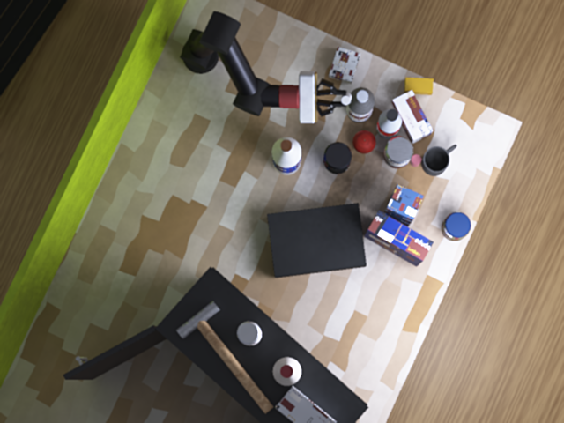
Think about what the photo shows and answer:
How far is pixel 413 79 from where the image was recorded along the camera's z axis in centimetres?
436.8

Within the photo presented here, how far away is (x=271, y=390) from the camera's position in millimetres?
3807

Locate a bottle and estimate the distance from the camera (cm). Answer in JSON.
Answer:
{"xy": [360, 105], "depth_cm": 421.5}

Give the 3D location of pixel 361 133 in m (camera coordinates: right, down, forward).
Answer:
(0.215, -0.210, 4.342)

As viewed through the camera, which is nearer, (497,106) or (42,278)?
(42,278)

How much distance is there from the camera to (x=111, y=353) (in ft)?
12.529

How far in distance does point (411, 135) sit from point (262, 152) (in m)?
0.411

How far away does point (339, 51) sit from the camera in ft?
14.400

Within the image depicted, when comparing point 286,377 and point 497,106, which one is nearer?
point 286,377

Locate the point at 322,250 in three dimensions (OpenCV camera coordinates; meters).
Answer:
(0.107, 0.105, 4.299)

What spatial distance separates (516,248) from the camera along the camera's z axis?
5097 mm

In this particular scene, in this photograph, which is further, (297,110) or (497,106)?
(497,106)

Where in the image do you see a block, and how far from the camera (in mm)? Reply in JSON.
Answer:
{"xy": [419, 85], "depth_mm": 4367}

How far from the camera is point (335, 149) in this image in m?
4.280

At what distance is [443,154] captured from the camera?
4.369 meters

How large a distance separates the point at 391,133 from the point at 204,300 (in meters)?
0.783

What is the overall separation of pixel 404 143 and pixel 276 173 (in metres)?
0.364

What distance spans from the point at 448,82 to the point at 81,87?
3.849 ft

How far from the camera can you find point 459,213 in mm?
4267
